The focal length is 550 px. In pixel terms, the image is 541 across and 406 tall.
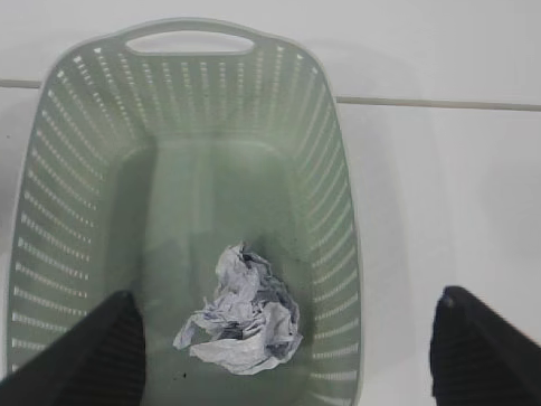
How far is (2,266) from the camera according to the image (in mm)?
341

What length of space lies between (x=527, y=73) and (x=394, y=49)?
10.1 cm

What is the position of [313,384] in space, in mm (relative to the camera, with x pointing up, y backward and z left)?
(-100, -307, -24)

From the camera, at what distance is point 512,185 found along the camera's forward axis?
372mm

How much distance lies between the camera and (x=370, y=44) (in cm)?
41.0

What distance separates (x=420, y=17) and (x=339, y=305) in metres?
0.252

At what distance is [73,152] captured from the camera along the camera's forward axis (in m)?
0.317

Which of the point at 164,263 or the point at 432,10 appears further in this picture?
the point at 432,10

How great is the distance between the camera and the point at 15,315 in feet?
0.806

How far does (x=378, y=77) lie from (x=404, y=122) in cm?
4.0

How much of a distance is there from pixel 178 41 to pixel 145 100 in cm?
7.0

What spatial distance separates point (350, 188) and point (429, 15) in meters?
0.225

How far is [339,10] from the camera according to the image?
1.377 feet

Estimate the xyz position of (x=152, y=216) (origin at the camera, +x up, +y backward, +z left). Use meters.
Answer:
(-0.008, -0.353, 0.075)

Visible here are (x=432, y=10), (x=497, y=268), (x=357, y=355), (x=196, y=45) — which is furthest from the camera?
(x=432, y=10)

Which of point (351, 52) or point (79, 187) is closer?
point (79, 187)

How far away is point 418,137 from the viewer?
1.256 feet

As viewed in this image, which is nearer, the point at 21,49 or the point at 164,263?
the point at 164,263

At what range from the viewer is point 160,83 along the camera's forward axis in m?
0.327

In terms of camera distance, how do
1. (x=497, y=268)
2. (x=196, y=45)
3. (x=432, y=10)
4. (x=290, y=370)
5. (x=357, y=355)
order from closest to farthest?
1. (x=357, y=355)
2. (x=290, y=370)
3. (x=497, y=268)
4. (x=196, y=45)
5. (x=432, y=10)

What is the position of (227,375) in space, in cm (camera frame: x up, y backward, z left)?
(-9.9, -31.9, 2.4)

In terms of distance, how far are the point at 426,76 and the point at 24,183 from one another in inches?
11.10

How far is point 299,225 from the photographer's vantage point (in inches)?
13.89
